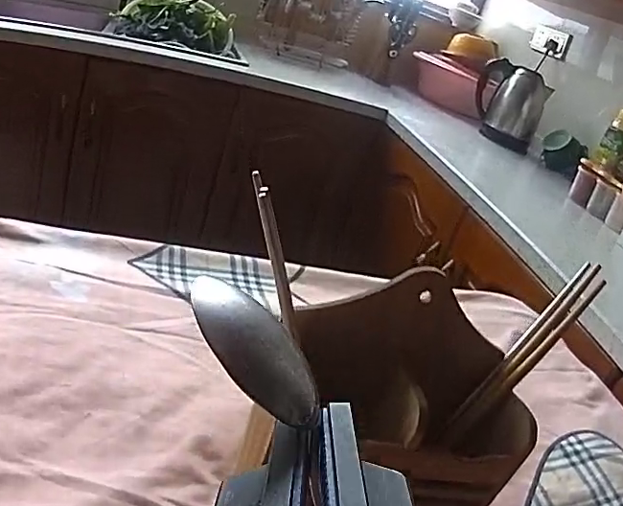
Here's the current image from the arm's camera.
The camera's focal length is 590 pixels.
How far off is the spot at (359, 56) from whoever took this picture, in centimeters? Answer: Estimated at 171.5 centimeters.
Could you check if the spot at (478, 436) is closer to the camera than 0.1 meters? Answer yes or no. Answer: No.
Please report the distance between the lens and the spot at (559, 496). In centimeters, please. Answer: Estimated at 44.6 centimeters.
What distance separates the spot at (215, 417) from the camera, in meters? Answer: That's 0.416 meters.
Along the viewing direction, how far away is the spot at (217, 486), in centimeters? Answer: Roughly 36.3 centimeters from the viewpoint.
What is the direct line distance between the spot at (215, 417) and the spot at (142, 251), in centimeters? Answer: About 23.0 centimeters, straight-line.
